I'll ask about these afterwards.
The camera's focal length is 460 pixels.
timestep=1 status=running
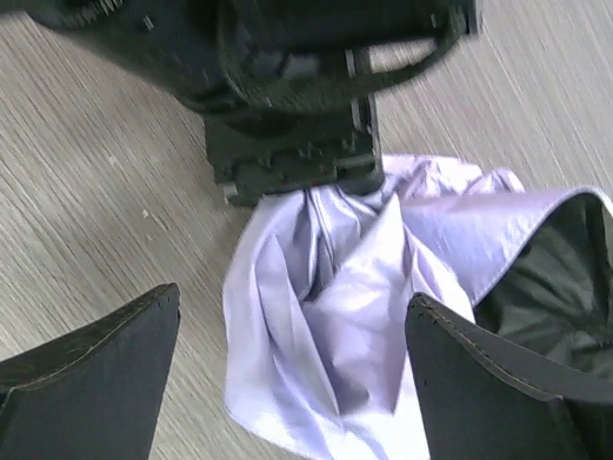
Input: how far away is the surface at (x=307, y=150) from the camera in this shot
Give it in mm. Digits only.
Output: 202
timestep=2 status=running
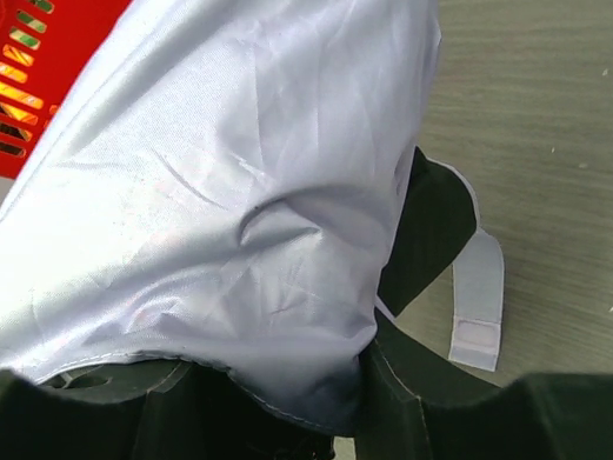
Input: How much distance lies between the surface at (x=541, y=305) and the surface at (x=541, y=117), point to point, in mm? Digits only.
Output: 128
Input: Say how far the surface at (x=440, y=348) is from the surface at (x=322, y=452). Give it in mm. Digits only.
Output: 228
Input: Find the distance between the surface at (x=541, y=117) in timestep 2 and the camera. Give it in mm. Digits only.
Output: 316
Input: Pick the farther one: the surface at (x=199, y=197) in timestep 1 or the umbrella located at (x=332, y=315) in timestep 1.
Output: surface at (x=199, y=197) in timestep 1
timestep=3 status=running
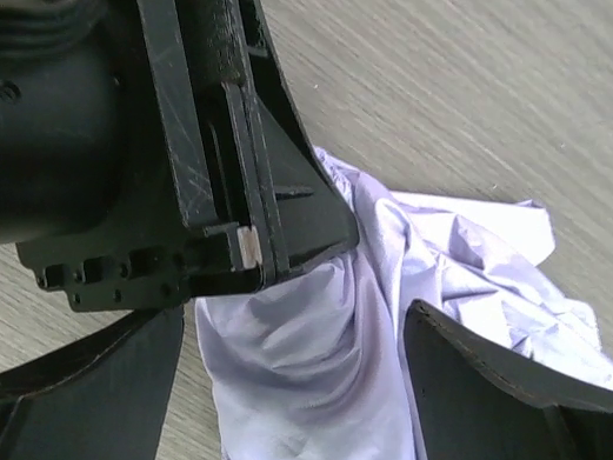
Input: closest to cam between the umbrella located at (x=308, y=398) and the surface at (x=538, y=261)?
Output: umbrella located at (x=308, y=398)
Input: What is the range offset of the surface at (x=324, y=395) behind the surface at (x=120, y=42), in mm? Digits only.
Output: 66
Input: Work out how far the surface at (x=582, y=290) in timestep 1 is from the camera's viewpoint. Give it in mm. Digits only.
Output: 231
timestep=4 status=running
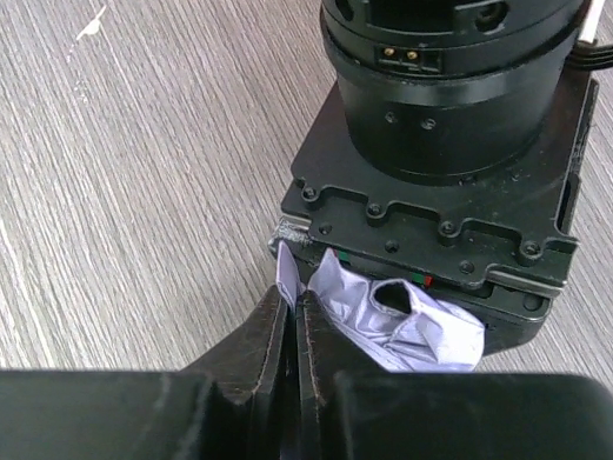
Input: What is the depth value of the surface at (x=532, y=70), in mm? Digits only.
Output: 96
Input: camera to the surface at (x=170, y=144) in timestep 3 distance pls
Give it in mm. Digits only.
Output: 93
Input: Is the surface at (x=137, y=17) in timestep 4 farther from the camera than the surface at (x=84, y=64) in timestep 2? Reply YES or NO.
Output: NO
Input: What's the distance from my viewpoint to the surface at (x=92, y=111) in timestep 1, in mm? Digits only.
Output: 255
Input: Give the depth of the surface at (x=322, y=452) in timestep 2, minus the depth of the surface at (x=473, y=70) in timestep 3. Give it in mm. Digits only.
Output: -139
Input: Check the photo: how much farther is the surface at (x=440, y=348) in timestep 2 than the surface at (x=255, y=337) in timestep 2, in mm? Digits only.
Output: 227
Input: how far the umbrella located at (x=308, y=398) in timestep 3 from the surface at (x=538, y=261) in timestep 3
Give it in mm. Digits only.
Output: 141
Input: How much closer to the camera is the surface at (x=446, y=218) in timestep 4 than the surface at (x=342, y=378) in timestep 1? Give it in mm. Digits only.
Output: 86
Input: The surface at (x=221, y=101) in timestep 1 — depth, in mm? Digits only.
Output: 164
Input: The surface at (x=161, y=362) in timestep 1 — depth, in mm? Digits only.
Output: 133
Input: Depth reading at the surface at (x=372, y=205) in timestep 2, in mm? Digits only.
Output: 99
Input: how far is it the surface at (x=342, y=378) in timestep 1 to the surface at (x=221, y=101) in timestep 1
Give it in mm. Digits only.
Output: 130
